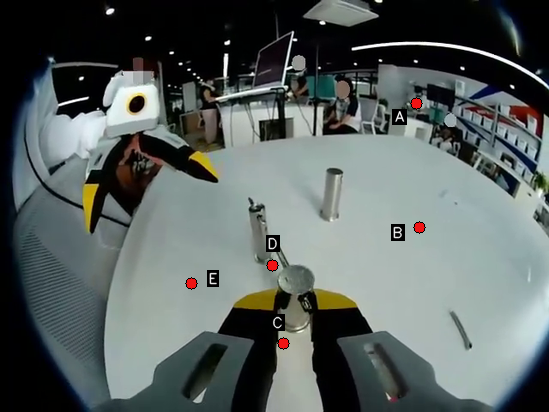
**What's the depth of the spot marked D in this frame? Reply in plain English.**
17.4 centimeters from the camera.

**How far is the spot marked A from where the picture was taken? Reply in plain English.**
Maybe 279.7 centimeters.

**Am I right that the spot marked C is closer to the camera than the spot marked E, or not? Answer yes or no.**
yes

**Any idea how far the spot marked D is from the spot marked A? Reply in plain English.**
roughly 468.3 centimeters

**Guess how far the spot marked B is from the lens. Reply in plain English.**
Roughly 20.9 centimeters.

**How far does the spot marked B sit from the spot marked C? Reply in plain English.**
About 22.8 centimeters apart.

